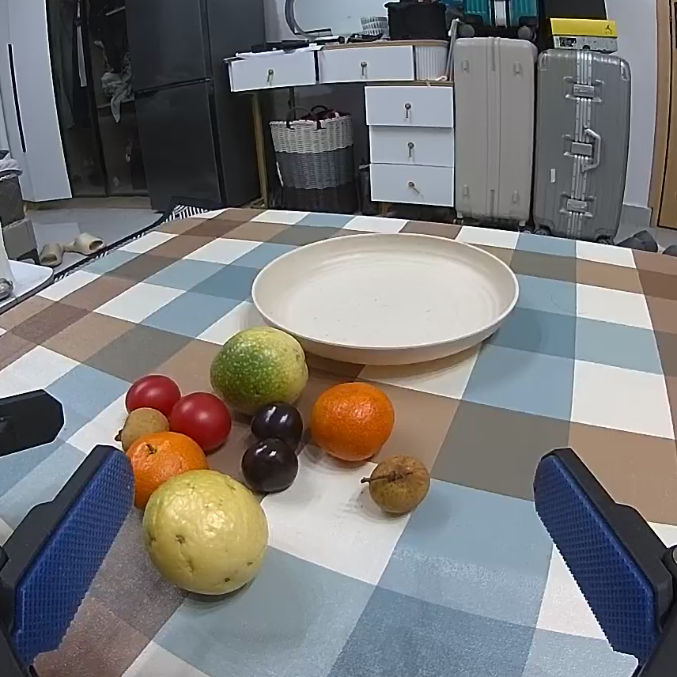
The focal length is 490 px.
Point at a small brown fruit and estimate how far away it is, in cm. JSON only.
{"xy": [401, 481], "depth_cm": 19.7}
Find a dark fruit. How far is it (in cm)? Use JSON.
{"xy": [270, 463], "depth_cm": 21.1}
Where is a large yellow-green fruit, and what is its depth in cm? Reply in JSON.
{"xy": [203, 523], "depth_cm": 15.3}
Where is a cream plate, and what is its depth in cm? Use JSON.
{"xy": [371, 298], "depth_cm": 39.7}
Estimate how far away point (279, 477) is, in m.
0.213
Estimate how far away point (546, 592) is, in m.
0.158
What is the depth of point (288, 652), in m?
0.147
